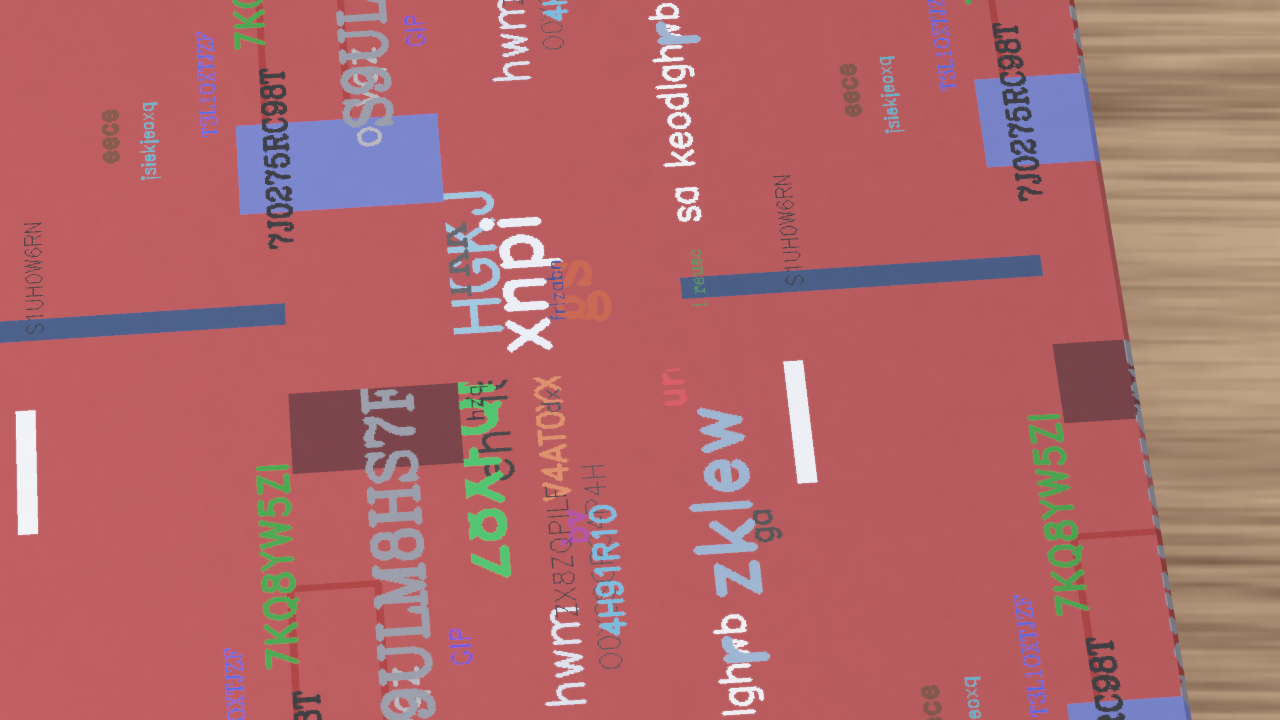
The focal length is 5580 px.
[request] How far away does the spot at (x=330, y=85) sit from the point where this was shot?
[reply] 76.5 cm.
[request] How far away does the spot at (x=392, y=9) sit from the point where this was shot?
[reply] 77.3 cm.
[request] How far away does the spot at (x=171, y=476) sit from the point where this was shot?
[reply] 72.7 cm.
